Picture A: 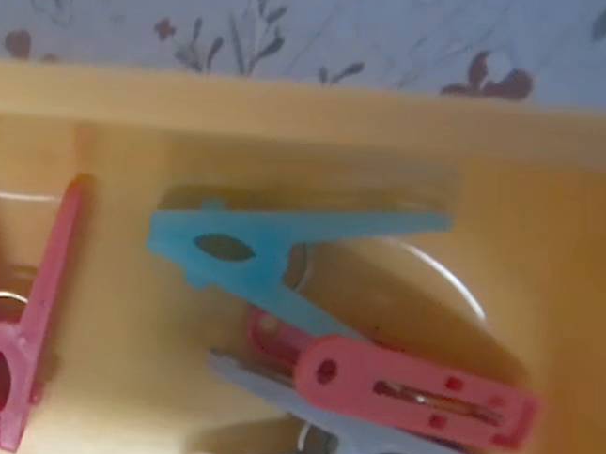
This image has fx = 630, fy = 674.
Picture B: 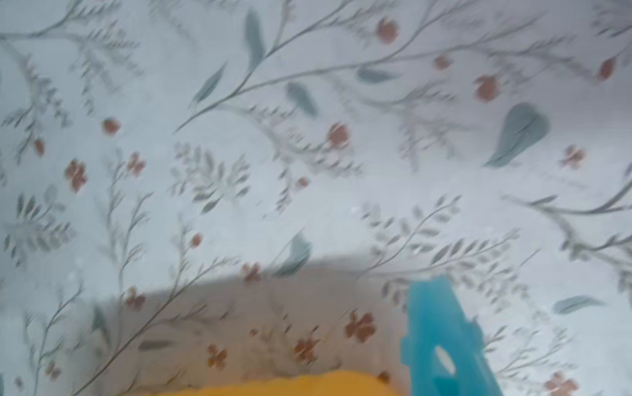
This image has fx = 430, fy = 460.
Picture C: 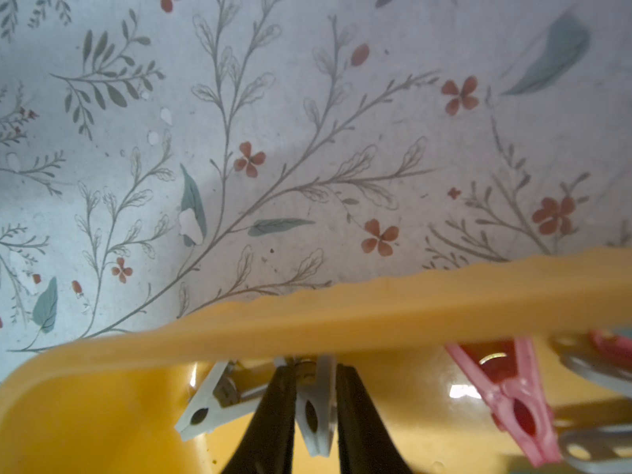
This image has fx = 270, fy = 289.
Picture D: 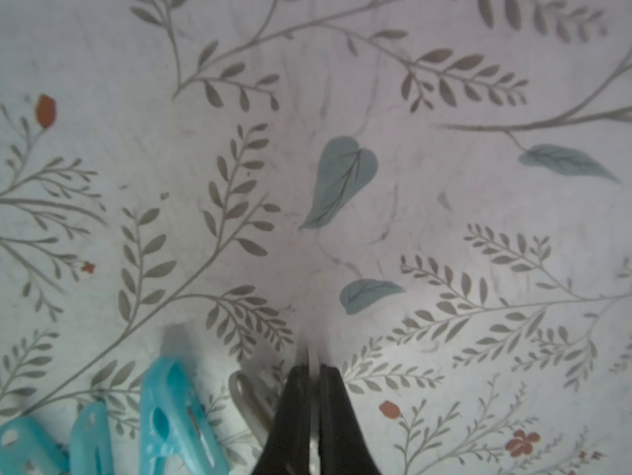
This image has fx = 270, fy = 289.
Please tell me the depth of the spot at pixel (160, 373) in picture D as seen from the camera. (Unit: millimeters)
88 mm.
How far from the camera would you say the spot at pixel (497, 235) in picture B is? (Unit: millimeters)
195 mm.
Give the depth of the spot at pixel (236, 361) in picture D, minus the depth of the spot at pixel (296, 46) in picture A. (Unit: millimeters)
-43 mm.
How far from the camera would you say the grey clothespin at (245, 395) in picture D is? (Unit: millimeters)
98 mm.
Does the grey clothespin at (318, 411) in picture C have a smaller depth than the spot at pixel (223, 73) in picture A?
Yes.
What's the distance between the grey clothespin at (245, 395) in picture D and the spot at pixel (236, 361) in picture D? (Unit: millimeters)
11 mm.
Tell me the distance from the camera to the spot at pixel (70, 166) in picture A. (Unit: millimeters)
127 mm.
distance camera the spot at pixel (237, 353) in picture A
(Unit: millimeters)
140 mm.
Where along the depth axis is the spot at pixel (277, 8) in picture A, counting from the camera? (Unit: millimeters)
141 mm.
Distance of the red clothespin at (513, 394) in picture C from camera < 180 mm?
Yes.
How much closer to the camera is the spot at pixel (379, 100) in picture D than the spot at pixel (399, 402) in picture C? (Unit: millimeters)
21 mm.
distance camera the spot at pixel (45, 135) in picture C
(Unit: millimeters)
140 mm.
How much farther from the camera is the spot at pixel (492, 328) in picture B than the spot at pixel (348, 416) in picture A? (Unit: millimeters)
70 mm.
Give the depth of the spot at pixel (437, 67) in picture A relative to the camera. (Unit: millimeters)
150 mm.
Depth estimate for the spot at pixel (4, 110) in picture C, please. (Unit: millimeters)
145 mm.
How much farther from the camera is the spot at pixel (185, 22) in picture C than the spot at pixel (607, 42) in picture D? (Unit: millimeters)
28 mm.
